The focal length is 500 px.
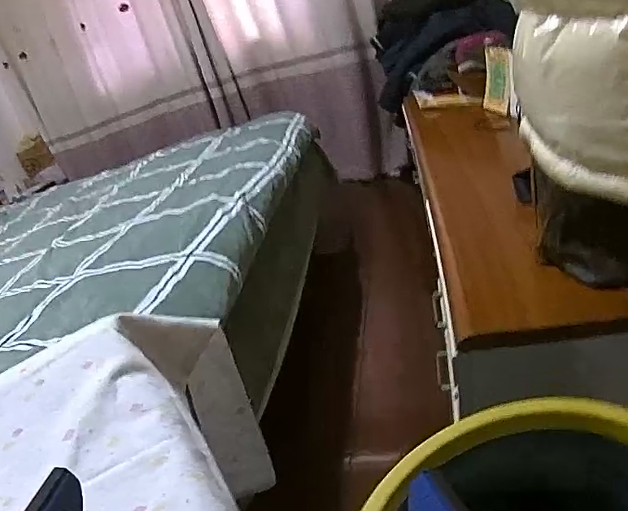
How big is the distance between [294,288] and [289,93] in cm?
165.9

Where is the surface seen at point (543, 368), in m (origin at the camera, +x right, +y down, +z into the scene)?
(0.288, 0.126, 0.563)

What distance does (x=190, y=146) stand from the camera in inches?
82.39

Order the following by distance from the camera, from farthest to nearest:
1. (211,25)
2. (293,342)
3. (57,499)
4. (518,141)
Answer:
(211,25)
(293,342)
(518,141)
(57,499)

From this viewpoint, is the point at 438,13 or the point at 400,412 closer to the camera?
the point at 400,412

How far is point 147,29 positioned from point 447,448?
119.60 inches

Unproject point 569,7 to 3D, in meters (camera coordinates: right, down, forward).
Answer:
(0.166, -0.165, 0.263)

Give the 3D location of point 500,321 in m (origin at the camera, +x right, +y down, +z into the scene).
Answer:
(0.231, 0.072, 0.582)

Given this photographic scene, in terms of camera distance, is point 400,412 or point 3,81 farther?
point 3,81

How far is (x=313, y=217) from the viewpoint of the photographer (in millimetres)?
1787

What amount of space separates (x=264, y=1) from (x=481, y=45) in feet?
4.637

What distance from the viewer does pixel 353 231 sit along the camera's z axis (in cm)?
236.5

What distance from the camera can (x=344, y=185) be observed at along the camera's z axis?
2.851 meters

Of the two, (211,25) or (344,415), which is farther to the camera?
(211,25)

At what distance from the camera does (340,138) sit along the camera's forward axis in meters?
2.792

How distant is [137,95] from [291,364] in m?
2.137

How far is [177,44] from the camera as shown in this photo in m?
2.722

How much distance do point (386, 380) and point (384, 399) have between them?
0.077 meters

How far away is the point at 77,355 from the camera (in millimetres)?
347

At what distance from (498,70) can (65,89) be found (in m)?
2.681

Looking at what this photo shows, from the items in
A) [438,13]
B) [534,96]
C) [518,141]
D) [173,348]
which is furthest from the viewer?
[438,13]

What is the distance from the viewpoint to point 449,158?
46.07 inches

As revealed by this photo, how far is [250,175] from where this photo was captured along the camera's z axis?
1400 millimetres
